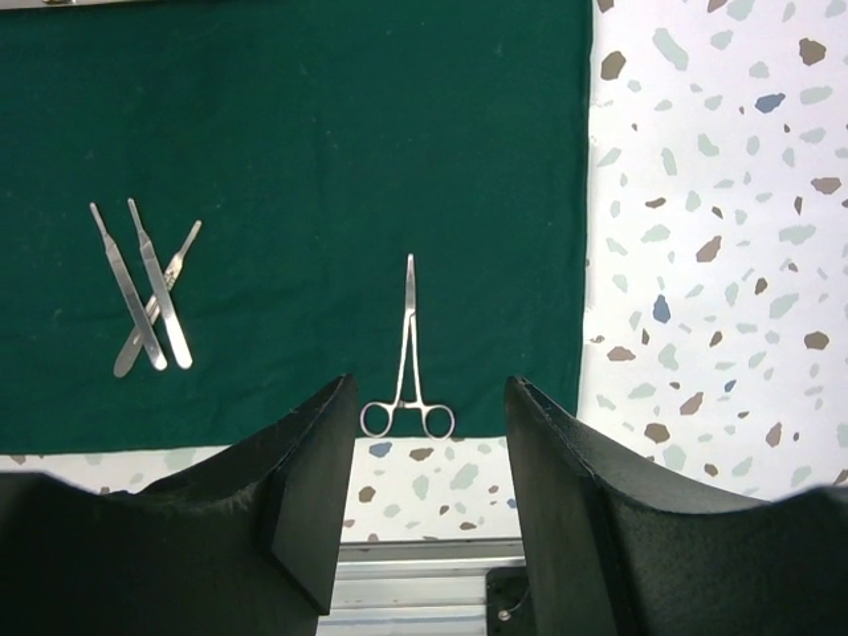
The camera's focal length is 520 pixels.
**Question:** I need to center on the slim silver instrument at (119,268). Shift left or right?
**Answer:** Left, as far as I can tell.

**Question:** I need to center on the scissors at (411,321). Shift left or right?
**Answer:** Left, as far as I can tell.

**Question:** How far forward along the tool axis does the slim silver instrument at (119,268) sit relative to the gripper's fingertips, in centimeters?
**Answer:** That'd be 18 centimeters.

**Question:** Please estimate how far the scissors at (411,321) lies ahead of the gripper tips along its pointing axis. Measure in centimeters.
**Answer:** Approx. 16 centimeters.

